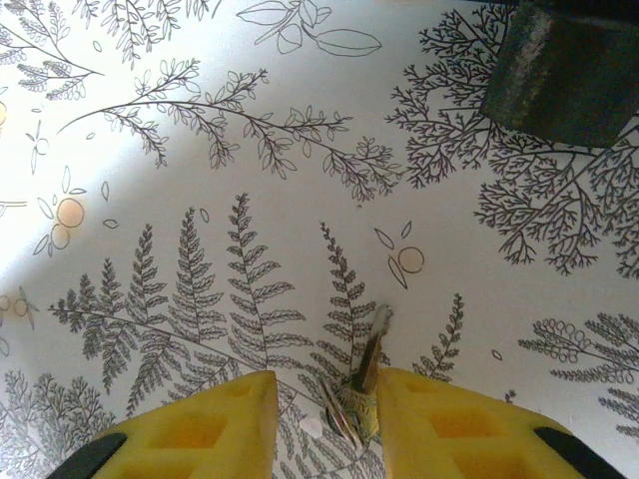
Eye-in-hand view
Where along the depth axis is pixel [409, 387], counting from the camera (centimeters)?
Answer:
8.0 cm
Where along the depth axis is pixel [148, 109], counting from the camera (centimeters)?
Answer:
13.7 cm
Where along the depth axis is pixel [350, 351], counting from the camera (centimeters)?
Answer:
11.4 cm
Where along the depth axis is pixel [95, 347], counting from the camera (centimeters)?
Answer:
14.0 cm
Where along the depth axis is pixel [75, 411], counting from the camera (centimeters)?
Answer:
14.2 cm
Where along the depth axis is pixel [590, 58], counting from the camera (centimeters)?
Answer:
7.7 cm
